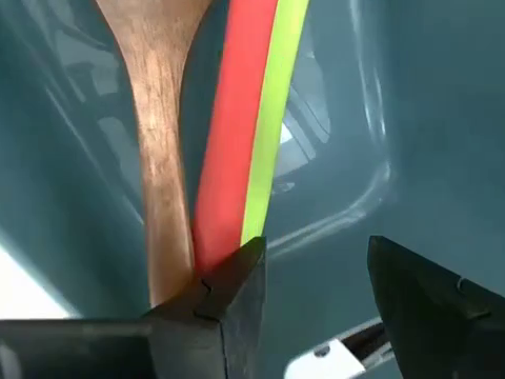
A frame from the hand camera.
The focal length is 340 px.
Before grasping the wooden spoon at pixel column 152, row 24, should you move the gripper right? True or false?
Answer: false
